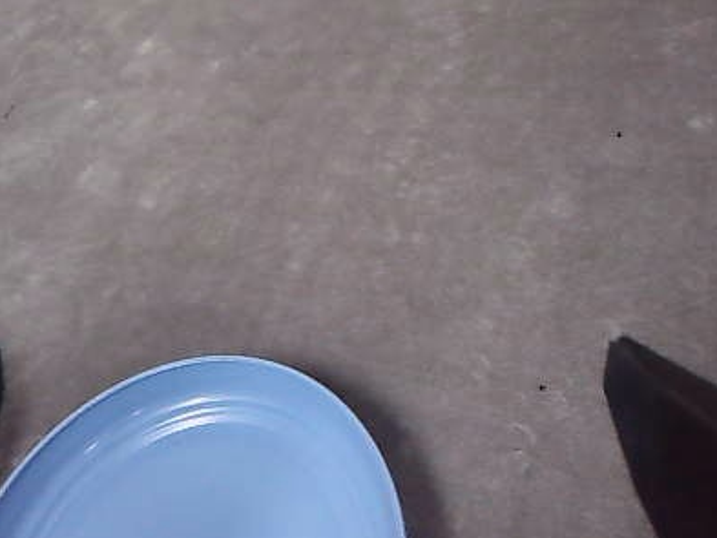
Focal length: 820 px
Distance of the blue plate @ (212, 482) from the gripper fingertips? 0.281 m
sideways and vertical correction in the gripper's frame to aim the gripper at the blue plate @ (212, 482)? left: 0.042 m and down: 0.198 m
